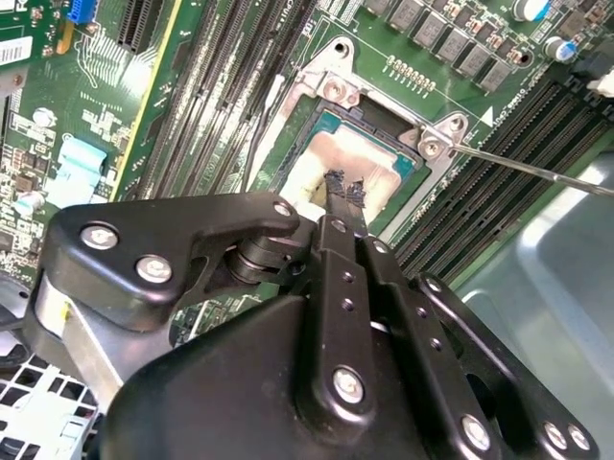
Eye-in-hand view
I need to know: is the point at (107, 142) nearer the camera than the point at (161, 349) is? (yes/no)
No
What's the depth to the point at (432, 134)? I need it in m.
About 0.153 m.
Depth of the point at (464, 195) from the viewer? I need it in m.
Its depth is about 0.173 m.
